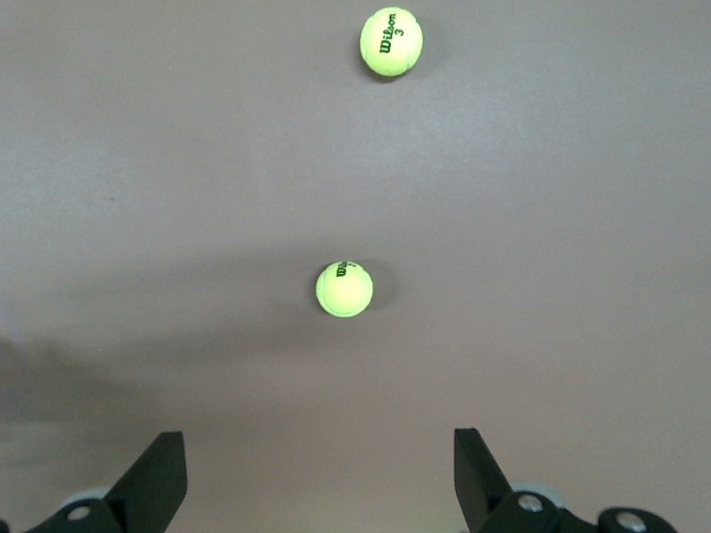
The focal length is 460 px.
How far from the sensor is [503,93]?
0.54m

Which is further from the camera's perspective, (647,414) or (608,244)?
(647,414)

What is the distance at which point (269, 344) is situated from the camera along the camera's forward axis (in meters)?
0.61

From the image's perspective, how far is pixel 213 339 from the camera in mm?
608

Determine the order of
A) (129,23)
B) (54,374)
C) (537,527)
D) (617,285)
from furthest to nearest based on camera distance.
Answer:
(54,374) > (617,285) > (129,23) > (537,527)

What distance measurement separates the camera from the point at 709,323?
58.6cm

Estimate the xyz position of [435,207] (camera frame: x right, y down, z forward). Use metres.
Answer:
(0.098, -0.073, 0.567)

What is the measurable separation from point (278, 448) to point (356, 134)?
0.44m

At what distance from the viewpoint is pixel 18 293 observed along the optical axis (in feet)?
1.97

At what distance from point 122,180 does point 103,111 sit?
84 mm

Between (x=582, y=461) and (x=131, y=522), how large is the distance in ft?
2.19

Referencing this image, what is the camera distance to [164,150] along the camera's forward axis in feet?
1.84

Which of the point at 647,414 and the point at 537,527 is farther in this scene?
the point at 647,414

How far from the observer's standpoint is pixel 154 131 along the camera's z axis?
55.8 cm

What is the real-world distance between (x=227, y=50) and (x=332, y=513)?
63.6cm

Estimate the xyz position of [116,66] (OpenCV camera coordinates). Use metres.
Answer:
(-0.288, -0.240, 0.544)

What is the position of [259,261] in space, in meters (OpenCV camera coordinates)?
(-0.124, -0.006, 0.586)

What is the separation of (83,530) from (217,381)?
0.55 metres

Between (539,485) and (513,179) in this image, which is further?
(539,485)

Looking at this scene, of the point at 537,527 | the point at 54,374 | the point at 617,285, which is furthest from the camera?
the point at 54,374

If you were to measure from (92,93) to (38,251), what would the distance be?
21.7 centimetres

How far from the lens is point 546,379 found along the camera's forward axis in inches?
23.90

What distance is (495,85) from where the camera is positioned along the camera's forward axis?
53.8cm
